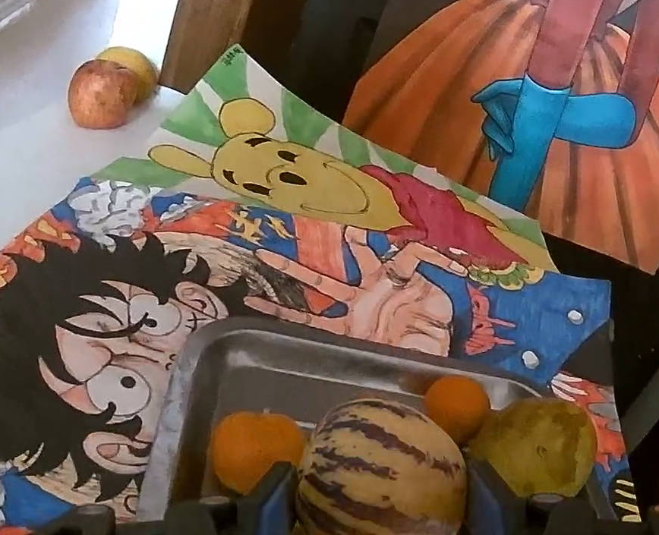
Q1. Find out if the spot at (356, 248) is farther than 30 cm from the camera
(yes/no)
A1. Yes

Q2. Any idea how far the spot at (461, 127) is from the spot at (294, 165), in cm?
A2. About 36.8 cm.

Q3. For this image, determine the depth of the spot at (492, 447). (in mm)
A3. It's about 213 mm away.

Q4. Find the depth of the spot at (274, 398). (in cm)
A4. The spot at (274, 398) sits about 25.3 cm away.

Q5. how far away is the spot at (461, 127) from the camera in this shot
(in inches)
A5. Roughly 30.5 in from the viewpoint.

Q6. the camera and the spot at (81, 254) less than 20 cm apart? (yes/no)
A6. No

